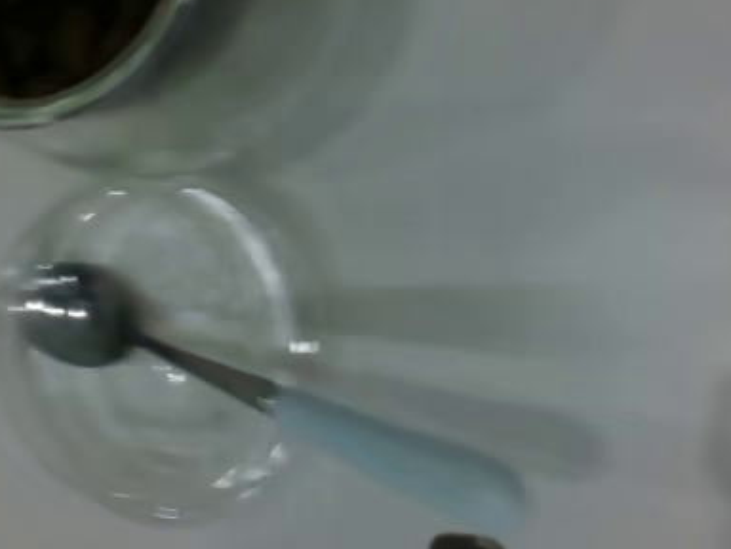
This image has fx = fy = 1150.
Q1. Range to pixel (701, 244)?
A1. Relative to the camera, pixel (701, 244) sits at a depth of 24.3 cm.

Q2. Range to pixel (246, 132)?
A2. Relative to the camera, pixel (246, 132) sits at a depth of 28.1 cm.

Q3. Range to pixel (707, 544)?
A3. Relative to the camera, pixel (707, 544) sits at a depth of 24.1 cm.

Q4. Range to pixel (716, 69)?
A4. Relative to the camera, pixel (716, 69) sits at a depth of 24.4 cm.

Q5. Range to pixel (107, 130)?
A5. Relative to the camera, pixel (107, 130) sits at a depth of 29.6 cm.

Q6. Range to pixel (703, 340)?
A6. Relative to the camera, pixel (703, 340) sits at a depth of 24.2 cm.

